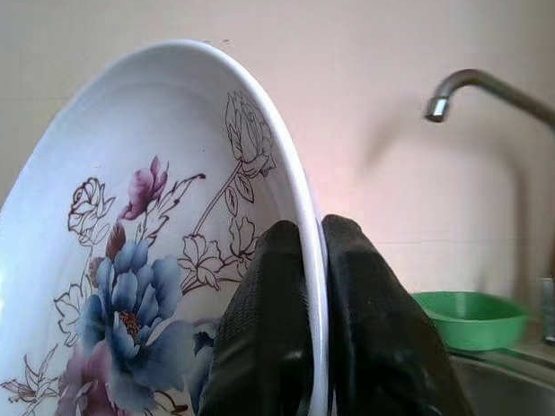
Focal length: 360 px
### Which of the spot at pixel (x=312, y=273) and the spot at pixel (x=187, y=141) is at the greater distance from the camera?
the spot at pixel (x=187, y=141)

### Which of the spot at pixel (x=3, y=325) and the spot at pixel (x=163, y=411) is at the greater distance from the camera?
the spot at pixel (x=3, y=325)

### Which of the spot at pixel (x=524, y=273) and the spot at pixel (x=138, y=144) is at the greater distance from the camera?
the spot at pixel (x=524, y=273)

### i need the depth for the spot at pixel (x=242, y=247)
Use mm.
approximately 120 millimeters

